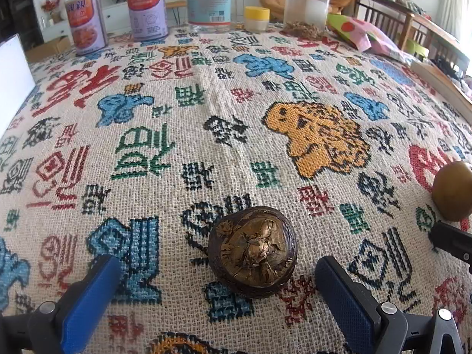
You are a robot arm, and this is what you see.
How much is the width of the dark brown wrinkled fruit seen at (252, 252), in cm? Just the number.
3.9
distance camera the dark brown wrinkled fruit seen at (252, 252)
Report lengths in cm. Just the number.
8.5
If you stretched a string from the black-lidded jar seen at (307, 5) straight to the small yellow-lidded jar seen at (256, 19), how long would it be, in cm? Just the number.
10.5
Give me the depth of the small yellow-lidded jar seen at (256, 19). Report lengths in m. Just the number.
0.328
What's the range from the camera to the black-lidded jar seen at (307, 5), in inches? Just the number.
11.9
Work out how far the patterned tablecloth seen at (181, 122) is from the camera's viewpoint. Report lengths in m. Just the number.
0.181
